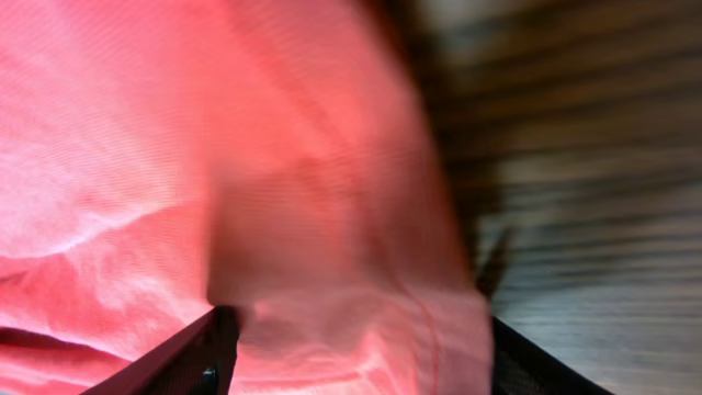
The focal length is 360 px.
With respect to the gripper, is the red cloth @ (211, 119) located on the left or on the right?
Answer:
My answer: left.
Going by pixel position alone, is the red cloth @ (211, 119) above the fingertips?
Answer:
Yes.
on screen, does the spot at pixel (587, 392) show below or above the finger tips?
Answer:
In the picture, the spot at pixel (587, 392) is below the finger tips.
